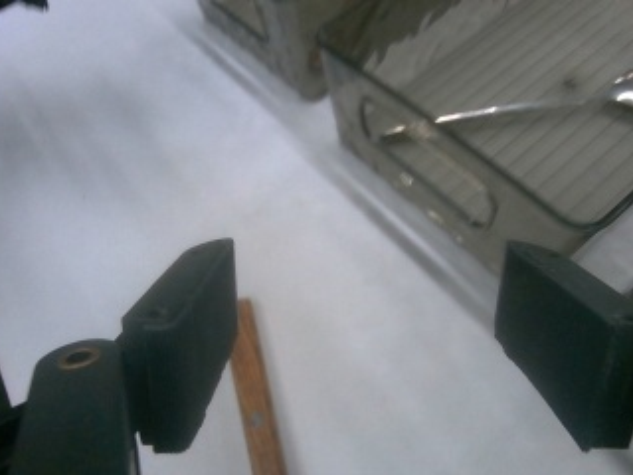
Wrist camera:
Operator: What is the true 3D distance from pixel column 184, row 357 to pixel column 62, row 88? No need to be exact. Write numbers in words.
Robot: Fourteen inches
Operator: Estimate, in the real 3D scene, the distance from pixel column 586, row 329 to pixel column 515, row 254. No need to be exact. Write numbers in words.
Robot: One inch
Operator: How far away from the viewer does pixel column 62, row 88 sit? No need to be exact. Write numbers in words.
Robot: Fourteen inches
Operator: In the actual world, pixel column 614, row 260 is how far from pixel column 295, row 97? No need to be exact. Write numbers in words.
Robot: Eight inches
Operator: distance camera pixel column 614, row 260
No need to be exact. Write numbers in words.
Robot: Eight inches
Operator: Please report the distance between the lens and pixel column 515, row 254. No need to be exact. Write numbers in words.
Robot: Three inches
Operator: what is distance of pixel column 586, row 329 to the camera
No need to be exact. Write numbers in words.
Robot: Three inches
